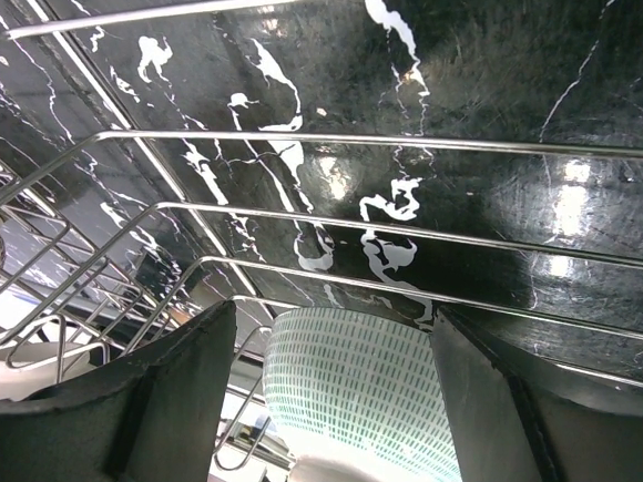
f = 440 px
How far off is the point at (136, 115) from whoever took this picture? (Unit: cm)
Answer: About 16.8 cm.
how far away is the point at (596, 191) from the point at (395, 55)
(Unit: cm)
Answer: Just about 6.3 cm.
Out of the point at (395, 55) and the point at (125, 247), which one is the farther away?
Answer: The point at (125, 247) is more distant.
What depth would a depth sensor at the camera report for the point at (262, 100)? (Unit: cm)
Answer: Looks like 13.4 cm.
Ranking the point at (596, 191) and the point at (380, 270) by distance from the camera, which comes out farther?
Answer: The farther one is the point at (380, 270).
